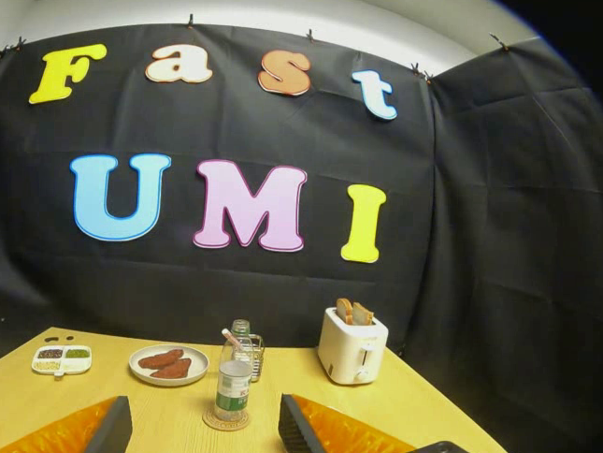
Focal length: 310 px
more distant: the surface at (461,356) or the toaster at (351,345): The surface at (461,356).
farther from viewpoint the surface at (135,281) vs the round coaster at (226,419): The surface at (135,281).
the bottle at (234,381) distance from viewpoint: 42.7 cm.
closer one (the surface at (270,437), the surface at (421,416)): The surface at (270,437).
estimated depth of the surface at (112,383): 47.8 cm.
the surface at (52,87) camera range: 69.2 cm.
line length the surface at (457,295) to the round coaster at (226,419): 99.0 cm.
